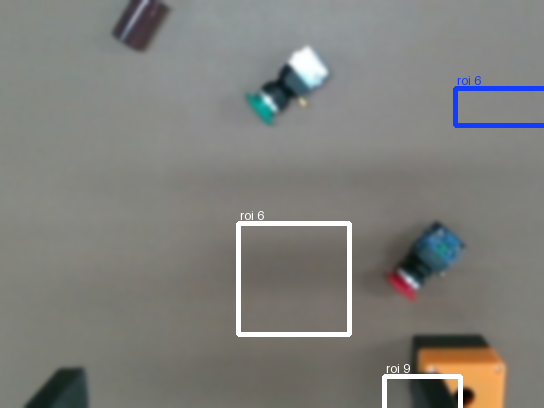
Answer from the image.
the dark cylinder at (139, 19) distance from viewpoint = 20.0 in
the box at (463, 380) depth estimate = 21.0 in
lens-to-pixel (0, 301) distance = 23.7 in
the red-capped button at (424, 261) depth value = 21.6 in
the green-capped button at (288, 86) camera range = 20.3 in
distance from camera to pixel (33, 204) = 22.7 in
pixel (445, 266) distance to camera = 21.4 in
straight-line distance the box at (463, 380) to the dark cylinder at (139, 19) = 18.1 in
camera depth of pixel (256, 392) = 24.1 in
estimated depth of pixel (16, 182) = 22.5 in
